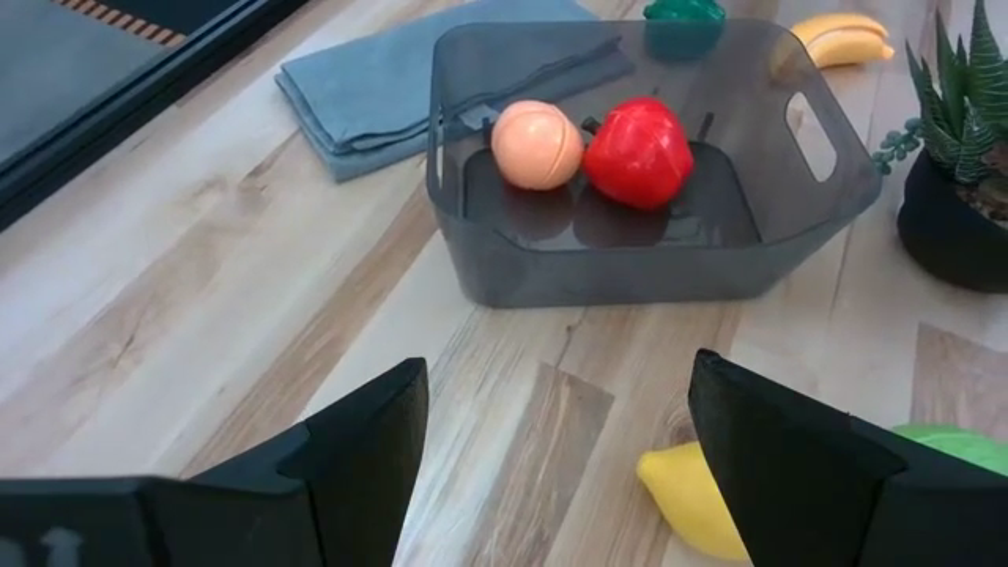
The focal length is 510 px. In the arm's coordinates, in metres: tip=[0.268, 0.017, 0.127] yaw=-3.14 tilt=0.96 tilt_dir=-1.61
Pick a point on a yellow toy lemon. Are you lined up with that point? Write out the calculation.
Yellow toy lemon: pixel (673, 473)
Where the gripper would land if lowered vertically: (515, 511)
Error right in the picture ≈ 0.061 m
Error up in the picture ≈ 0.008 m
Picture right, in the arm's axes = (cos(yaw), sin(yaw)) = (cos(-3.14), sin(-3.14)) = (-1.000, -0.002)
Picture up, in the arm's axes = (-sin(yaw), cos(yaw)) = (0.002, -1.000)
Move = error right · picture right + error up · picture up = 0.061 · (-1.000, -0.002) + 0.008 · (0.002, -1.000) = (-0.061, -0.008) m
Goal = tip + move = (0.268, 0.017) + (-0.061, -0.008) = (0.207, 0.009) m
Distance to move = √((-0.061)² + (-0.008)²) = 0.062 m
Lined up (within 0.02 m)? 0.062 ≥ 0.02, so no
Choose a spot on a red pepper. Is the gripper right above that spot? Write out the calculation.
Red pepper: pixel (638, 156)
Where the gripper would land if lowered vertically: (515, 511)
Error right in the picture ≈ 0.062 m
Error up in the picture ≈ 0.165 m
Picture right, in the arm's axes = (cos(yaw), sin(yaw)) = (cos(-3.14), sin(-3.14)) = (-1.000, -0.002)
Picture up, in the arm's axes = (-sin(yaw), cos(yaw)) = (0.002, -1.000)
Move = error right · picture right + error up · picture up = 0.062 · (-1.000, -0.002) + 0.165 · (0.002, -1.000) = (-0.062, -0.165) m
Goal = tip + move = (0.268, 0.017) + (-0.062, -0.165) = (0.206, -0.148) m
Distance to move = √((-0.062)² + (-0.165)²) = 0.176 m
Lined up (within 0.02 m)? 0.176 ≥ 0.02, so no
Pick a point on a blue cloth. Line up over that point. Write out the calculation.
Blue cloth: pixel (355, 87)
Where the gripper would land if lowered vertically: (515, 511)
Error right in the picture ≈ -0.112 m
Error up in the picture ≈ 0.266 m
Picture right, in the arm's axes = (cos(yaw), sin(yaw)) = (cos(-3.14), sin(-3.14)) = (-1.000, -0.002)
Picture up, in the arm's axes = (-sin(yaw), cos(yaw)) = (0.002, -1.000)
Move = error right · picture right + error up · picture up = -0.112 · (-1.000, -0.002) + 0.266 · (0.002, -1.000) = (0.113, -0.266) m
Goal = tip + move = (0.268, 0.017) + (0.113, -0.266) = (0.381, -0.249) m
Distance to move = √(0.113² + (-0.266)²) = 0.289 m
Already lined up (within 0.02 m)? 0.289 ≥ 0.02, so no
